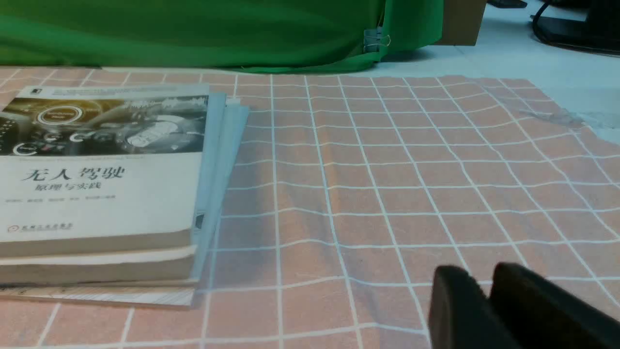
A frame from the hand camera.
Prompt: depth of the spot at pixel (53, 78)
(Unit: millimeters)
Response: Roughly 546 mm

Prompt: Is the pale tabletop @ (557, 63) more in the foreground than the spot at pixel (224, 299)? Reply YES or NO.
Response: NO

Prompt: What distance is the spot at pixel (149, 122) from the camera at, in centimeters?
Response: Roughly 37.3 cm

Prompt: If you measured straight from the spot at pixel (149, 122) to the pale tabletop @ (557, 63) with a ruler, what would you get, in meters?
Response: Roughly 0.580 m

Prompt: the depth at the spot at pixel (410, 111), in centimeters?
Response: Roughly 51.7 cm

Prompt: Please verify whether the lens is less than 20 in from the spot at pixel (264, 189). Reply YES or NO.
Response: YES

